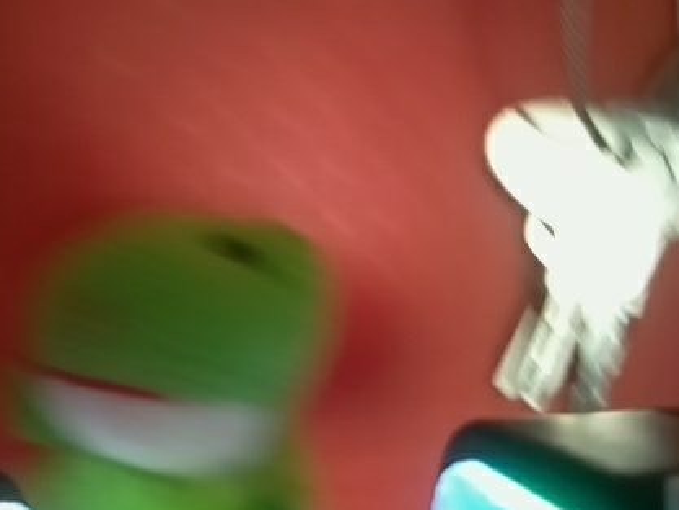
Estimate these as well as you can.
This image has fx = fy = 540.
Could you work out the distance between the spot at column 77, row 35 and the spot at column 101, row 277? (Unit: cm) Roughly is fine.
4 cm
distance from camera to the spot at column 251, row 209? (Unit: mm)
92 mm
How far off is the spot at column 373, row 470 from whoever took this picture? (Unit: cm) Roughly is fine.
11 cm
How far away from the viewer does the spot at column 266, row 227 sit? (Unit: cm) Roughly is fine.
9 cm
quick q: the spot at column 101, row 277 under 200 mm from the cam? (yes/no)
yes
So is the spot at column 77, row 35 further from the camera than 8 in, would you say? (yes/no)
no
